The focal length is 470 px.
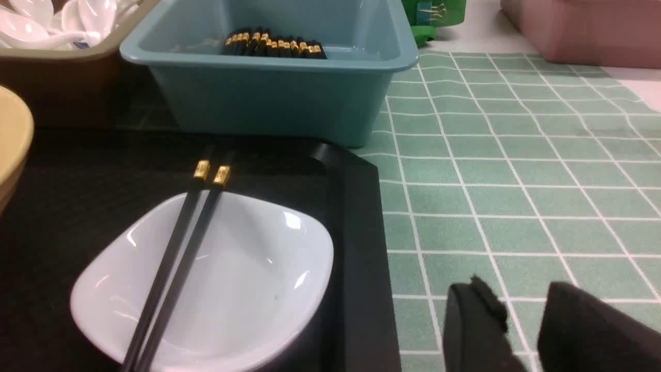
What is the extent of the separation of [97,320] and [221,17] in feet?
1.463

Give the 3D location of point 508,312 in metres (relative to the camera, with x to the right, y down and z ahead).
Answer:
(0.101, 0.071, 0.283)

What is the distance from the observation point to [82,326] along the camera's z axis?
0.220 meters

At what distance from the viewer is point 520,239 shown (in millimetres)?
336

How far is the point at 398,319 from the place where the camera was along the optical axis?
10.82 inches

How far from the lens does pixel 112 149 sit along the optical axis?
0.399 metres

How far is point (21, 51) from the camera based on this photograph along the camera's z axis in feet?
1.114

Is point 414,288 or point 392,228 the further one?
point 392,228

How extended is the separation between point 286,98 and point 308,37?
259mm

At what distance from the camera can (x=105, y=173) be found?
0.373 metres

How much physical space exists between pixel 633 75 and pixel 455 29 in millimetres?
240

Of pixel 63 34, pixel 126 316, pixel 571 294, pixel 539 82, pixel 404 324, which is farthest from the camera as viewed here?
pixel 539 82

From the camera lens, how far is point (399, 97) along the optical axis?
0.505m

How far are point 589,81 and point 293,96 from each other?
1.248 feet

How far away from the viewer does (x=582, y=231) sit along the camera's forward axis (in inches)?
13.55

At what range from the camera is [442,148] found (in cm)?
42.9

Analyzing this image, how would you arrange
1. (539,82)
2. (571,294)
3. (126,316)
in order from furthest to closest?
1. (539,82)
2. (126,316)
3. (571,294)

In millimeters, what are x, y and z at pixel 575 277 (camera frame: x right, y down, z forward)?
(154, 54, 308)

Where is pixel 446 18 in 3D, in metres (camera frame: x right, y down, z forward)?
(0.143, -0.236, 0.632)

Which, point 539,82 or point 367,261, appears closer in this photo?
point 367,261

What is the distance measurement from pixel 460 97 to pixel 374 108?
16.4cm

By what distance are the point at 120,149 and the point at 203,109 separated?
0.081 m

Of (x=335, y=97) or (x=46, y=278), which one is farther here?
(x=335, y=97)
